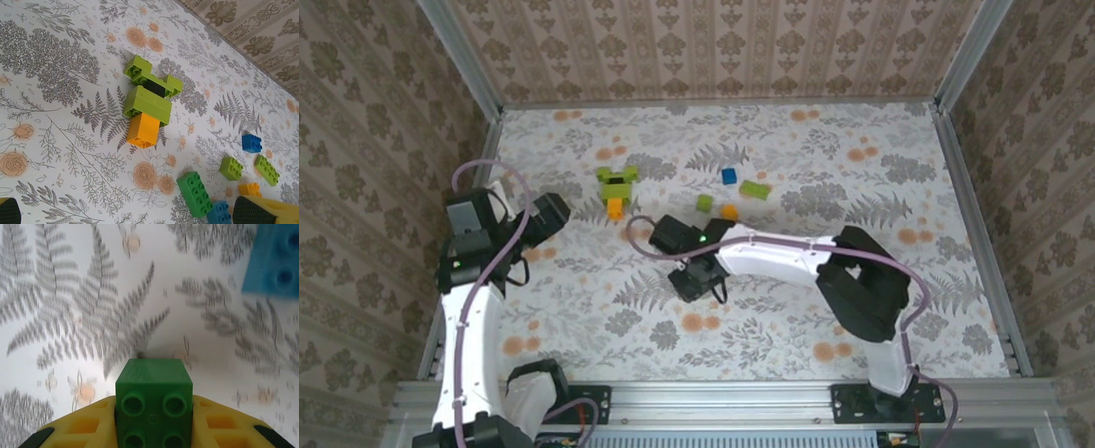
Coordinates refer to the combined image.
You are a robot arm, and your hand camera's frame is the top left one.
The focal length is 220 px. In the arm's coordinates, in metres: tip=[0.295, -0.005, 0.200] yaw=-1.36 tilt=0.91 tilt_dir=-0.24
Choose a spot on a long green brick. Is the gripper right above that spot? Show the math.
Long green brick: at (194, 193)
Going straight down, the gripper lands at: (45, 204)
Gap right in the picture ≈ 0.211 m
Gap up in the picture ≈ 0.014 m
Picture right, in the arm's axes = (cos(yaw), sin(yaw)) = (cos(-1.36), sin(-1.36)) = (0.209, -0.978)
Picture up, in the arm's axes = (-sin(yaw), cos(yaw)) = (0.978, 0.209)
Move = gap right × picture right + gap up × picture up = 0.211 × (0.209, -0.978) + 0.014 × (0.978, 0.209) = (0.058, -0.203) m
Target = tip + move = (0.295, -0.005) + (0.058, -0.203) = (0.353, -0.208) m
Length of the move = √(0.058² + (-0.203)²) = 0.211 m
Lined up (within 0.02 m)? 0.211 ≥ 0.02, so no
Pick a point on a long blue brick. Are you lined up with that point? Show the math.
Long blue brick: at (220, 222)
Going straight down, the gripper lands at: (45, 204)
Gap right in the picture ≈ 0.264 m
Gap up in the picture ≈ -0.029 m
Picture right, in the arm's axes = (cos(yaw), sin(yaw)) = (cos(-1.36), sin(-1.36)) = (0.209, -0.978)
Picture up, in the arm's axes = (-sin(yaw), cos(yaw)) = (0.978, 0.209)
Move = gap right × picture right + gap up × picture up = 0.264 × (0.209, -0.978) + (-0.029) × (0.978, 0.209) = (0.027, -0.264) m
Target = tip + move = (0.295, -0.005) + (0.027, -0.264) = (0.322, -0.269) m
Length of the move = √(0.027² + (-0.264)²) = 0.265 m
Lined up (within 0.02 m)? 0.265 ≥ 0.02, so no
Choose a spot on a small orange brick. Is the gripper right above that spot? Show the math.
Small orange brick: at (143, 130)
Going straight down, the gripper lands at: (45, 204)
Gap right in the picture ≈ 0.114 m
Gap up in the picture ≈ 0.097 m
Picture right, in the arm's axes = (cos(yaw), sin(yaw)) = (cos(-1.36), sin(-1.36)) = (0.209, -0.978)
Picture up, in the arm's axes = (-sin(yaw), cos(yaw)) = (0.978, 0.209)
Move = gap right × picture right + gap up × picture up = 0.114 × (0.209, -0.978) + 0.097 × (0.978, 0.209) = (0.119, -0.091) m
Target = tip + move = (0.295, -0.005) + (0.119, -0.091) = (0.414, -0.096) m
Length of the move = √(0.119² + (-0.091)²) = 0.150 m
Lined up (within 0.02 m)? 0.150 ≥ 0.02, so no
